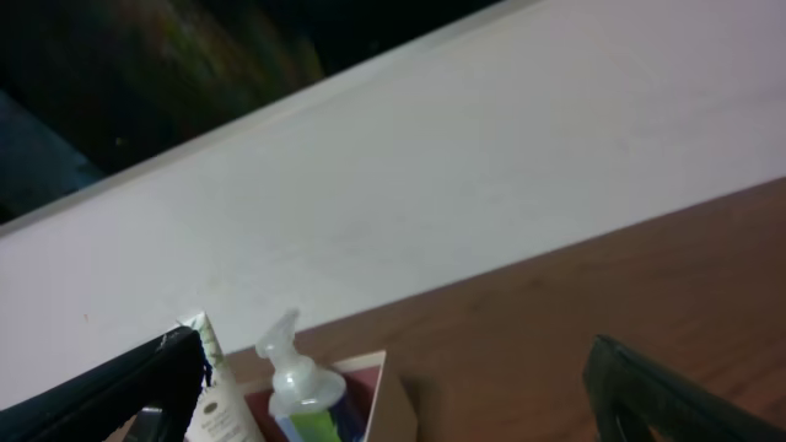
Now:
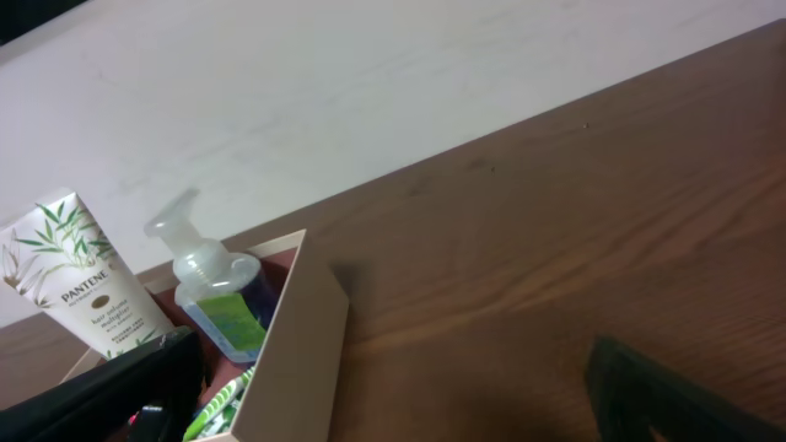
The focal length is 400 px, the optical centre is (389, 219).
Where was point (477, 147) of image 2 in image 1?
[536, 266]
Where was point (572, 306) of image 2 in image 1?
out of view
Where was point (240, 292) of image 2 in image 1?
[328, 411]
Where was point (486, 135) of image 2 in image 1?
[545, 253]
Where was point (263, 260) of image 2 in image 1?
[346, 377]
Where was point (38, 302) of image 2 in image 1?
hidden
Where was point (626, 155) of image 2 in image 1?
[688, 293]
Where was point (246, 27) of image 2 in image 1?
[336, 157]
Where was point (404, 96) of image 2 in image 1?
[469, 216]
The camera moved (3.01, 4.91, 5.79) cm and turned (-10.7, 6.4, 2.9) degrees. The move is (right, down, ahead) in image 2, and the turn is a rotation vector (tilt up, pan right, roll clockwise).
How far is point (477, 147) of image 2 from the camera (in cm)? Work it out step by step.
In image 1: (536, 266)
Lens distortion: small
Corrected for the turn = (536, 266) rotated by (10.7, -6.4, -2.9) degrees = (487, 185)
Parallax in y = 185 - 147 = 38 px
Pixels from centre = 185 - 219 = -34 px
Depth = (focal length × move down - pixels from centre × move ahead) / parallax = (400 × 4.91 - (-34) × 5.79) / 38 = (1964 - (-196.86)) / 38 = 2160.86 / 38 = 56.9 cm
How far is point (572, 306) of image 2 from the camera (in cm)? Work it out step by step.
In image 1: out of view, so can't triangulate
Depth ≈ 28.9 cm
